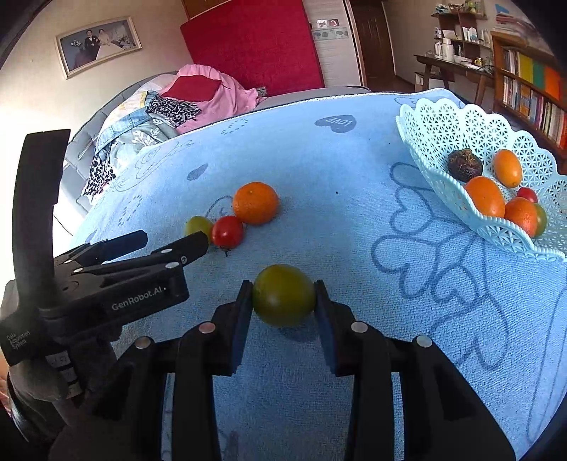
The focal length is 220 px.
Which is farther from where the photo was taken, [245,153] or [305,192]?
[245,153]

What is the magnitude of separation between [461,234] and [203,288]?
0.677ft

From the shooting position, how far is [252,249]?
17.5 centimetres

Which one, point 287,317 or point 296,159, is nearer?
point 287,317

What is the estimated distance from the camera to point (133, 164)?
432mm

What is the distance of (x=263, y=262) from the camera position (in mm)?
165

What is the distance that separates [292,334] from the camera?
12.4 cm

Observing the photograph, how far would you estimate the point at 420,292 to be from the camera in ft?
0.37

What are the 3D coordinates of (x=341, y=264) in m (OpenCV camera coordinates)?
(0.042, 0.022, 0.145)

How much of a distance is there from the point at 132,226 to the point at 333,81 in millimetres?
3256

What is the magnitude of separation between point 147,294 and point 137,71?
2727 mm

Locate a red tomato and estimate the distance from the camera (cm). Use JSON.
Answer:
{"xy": [228, 232], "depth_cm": 16.9}

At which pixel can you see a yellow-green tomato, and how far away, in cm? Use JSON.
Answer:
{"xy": [198, 225], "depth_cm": 18.0}

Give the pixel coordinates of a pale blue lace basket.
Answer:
(436, 142)

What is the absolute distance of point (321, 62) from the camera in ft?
7.63

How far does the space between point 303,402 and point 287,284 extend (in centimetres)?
7.1

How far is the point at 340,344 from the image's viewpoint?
0.226ft

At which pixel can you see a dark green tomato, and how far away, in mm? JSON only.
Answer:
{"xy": [284, 294], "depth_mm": 100}

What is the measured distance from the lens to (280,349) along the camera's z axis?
0.391 feet

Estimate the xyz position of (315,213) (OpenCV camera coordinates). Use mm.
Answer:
(29, -16, 183)

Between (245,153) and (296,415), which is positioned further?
(245,153)
